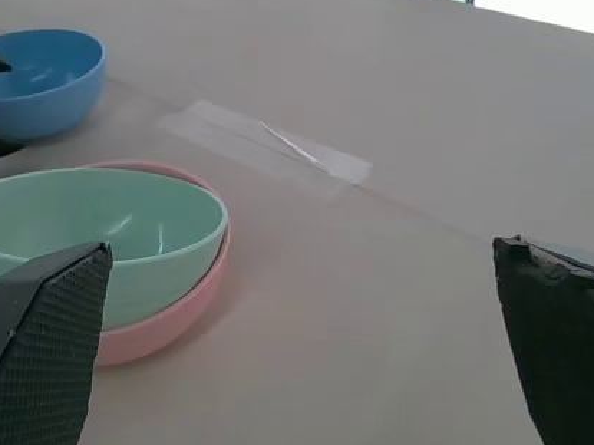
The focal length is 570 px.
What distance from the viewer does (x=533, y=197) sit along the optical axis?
416mm

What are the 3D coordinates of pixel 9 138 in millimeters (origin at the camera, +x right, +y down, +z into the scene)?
(-221, -64, 415)

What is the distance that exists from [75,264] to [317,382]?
229 mm

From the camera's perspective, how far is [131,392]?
0.284 metres

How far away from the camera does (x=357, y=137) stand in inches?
18.35

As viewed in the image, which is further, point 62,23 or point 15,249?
point 62,23

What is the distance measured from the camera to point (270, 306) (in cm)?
33.1

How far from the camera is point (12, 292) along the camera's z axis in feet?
0.236

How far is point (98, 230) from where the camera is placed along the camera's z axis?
34.0cm

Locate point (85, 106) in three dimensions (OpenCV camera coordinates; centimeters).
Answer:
(-17.0, -9.3, 43.8)

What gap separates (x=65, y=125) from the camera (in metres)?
0.434

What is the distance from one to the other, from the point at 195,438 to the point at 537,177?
1.020 feet

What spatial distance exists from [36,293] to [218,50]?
1.789 feet

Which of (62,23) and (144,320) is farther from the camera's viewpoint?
(62,23)

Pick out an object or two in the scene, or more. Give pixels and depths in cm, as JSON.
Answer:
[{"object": "pink bowl", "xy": [159, 317], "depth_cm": 26.9}]

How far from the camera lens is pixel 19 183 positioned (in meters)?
0.313

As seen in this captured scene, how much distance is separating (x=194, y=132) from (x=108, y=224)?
0.149 meters
